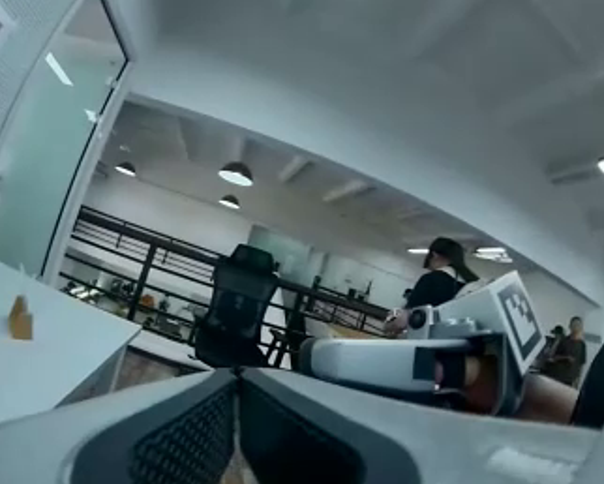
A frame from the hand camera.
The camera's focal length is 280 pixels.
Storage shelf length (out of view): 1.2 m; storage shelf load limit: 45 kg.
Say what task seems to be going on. Unclear; possibly handling or demonstrating a hand-held gripper.
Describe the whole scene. A tilted wide-angle view shows a bright indoor space with white surfaces in front, a dark office chair and black railings behind. Dome-shaped lamps hang from the ceiling, and a few people are visible on the right. A white device with a black-and-white square marker is in the foreground, and dark gripper fingers are at the bottom edge.
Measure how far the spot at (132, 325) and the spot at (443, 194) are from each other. 3.13 meters
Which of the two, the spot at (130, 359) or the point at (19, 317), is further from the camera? the spot at (130, 359)
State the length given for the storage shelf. The storage shelf's length is given as 1.2 m.
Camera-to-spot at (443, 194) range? 2.99 meters
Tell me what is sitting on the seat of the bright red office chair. The office chair is black, not red.
